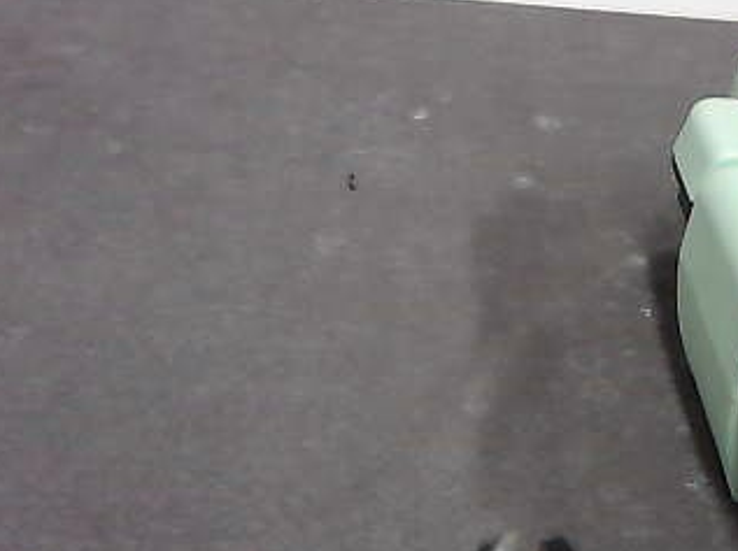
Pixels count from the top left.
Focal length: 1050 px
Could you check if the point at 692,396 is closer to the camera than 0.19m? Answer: no
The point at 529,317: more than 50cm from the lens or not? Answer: no
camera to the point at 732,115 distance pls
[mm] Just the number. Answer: 339
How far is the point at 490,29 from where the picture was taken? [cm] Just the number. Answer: 65.1
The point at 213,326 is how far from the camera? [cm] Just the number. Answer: 36.5
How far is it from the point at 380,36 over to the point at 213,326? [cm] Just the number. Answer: 31.0
